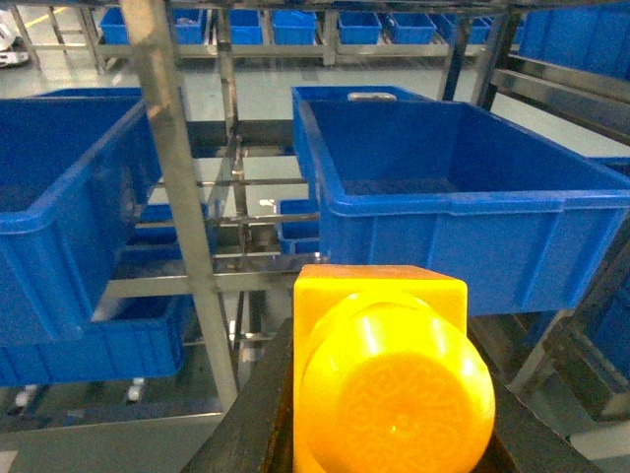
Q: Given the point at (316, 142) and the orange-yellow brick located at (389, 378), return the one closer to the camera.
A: The orange-yellow brick located at (389, 378), I think.
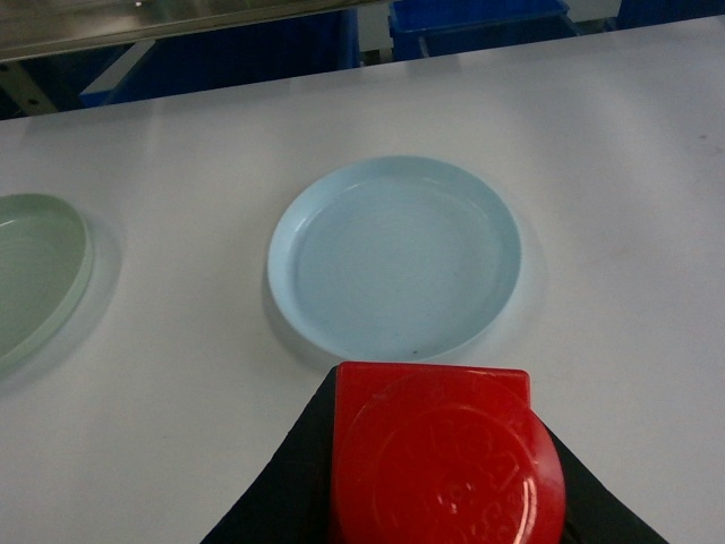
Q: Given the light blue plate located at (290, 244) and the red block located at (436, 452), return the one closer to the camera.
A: The red block, I think.
